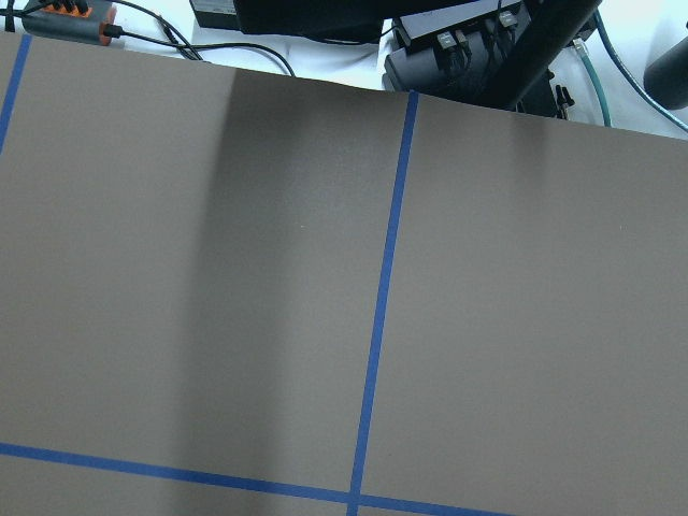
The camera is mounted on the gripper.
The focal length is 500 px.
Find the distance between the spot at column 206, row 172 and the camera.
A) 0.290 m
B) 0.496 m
B
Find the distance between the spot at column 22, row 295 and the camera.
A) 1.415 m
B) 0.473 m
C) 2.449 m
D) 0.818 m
B
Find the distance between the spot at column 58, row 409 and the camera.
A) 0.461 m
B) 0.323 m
A
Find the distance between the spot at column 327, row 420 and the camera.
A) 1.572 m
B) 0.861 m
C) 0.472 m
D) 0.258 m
C
